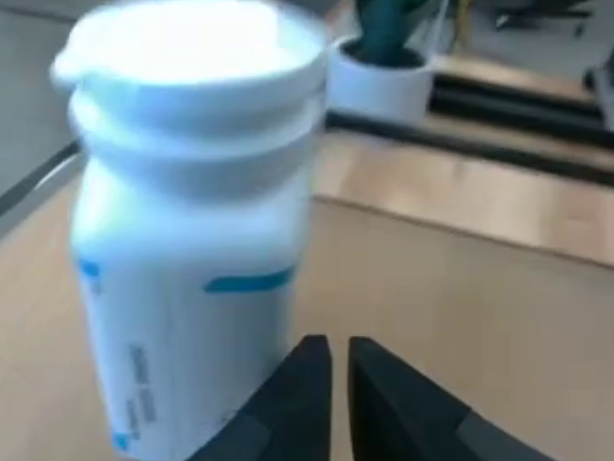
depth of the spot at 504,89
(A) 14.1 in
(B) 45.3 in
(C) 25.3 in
(C) 25.3 in
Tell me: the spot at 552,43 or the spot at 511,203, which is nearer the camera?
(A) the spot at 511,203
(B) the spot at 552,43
(A) the spot at 511,203
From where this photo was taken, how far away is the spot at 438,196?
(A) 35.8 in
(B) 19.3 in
(B) 19.3 in
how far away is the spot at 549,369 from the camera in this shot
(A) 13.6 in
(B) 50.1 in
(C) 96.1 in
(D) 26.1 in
(A) 13.6 in
